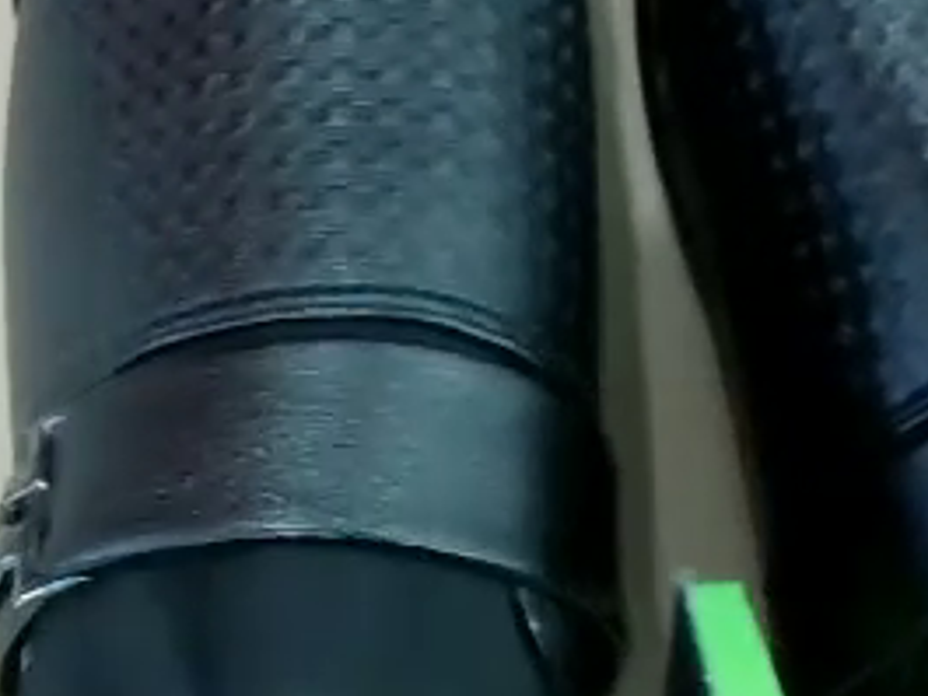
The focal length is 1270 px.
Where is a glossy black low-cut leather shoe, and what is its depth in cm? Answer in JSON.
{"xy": [302, 194], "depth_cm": 13.7}
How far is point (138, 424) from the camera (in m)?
0.129
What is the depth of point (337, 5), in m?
0.144
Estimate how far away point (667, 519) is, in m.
0.211
